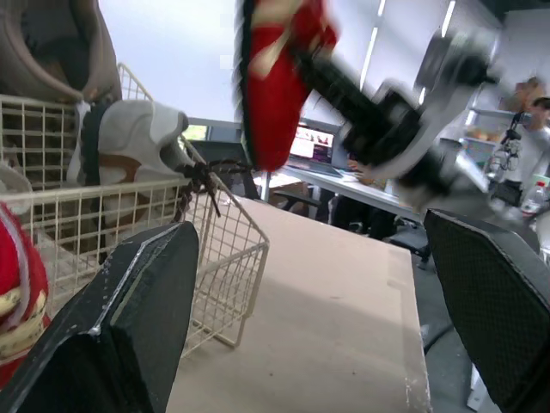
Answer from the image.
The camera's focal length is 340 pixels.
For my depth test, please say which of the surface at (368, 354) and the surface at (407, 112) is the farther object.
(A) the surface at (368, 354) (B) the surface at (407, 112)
(A) the surface at (368, 354)
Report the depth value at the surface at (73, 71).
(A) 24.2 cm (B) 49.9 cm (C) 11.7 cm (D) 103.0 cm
(A) 24.2 cm
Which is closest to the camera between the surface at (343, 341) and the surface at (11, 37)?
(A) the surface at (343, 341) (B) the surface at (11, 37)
(B) the surface at (11, 37)
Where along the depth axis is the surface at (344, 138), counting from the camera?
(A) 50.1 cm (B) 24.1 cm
(B) 24.1 cm
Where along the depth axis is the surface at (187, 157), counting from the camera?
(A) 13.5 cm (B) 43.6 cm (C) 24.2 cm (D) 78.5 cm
(C) 24.2 cm
